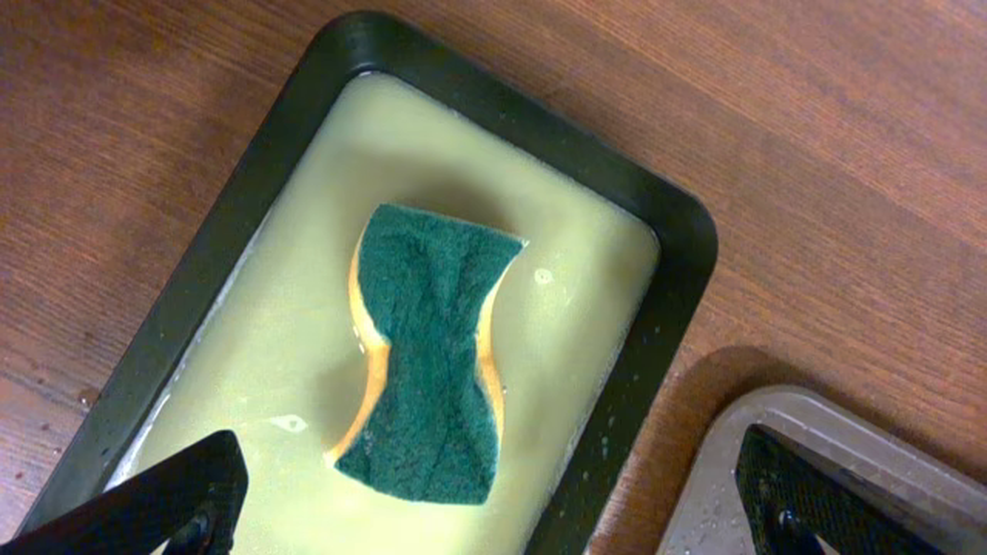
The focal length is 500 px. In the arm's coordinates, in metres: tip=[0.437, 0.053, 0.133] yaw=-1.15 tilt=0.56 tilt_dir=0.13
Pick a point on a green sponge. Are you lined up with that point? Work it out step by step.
Green sponge: at (420, 446)
Going straight down, the gripper lands at: (443, 380)
Gap right in the picture ≈ -0.009 m
Gap up in the picture ≈ -0.027 m
Picture right, in the arm's axes = (cos(yaw), sin(yaw)) = (cos(-1.15), sin(-1.15)) = (0.408, -0.913)
Picture up, in the arm's axes = (-sin(yaw), cos(yaw)) = (0.913, 0.408)
Move = gap right × picture right + gap up × picture up = -0.009 × (0.408, -0.913) + (-0.027) × (0.913, 0.408) = (-0.028, -0.003) m
New position = tip + move = (0.437, 0.053) + (-0.028, -0.003) = (0.409, 0.050) m
Length of the move = √((-0.028)² + (-0.003)²) = 0.028 m
Lined up (within 0.02 m)? 0.028 ≥ 0.02, so no
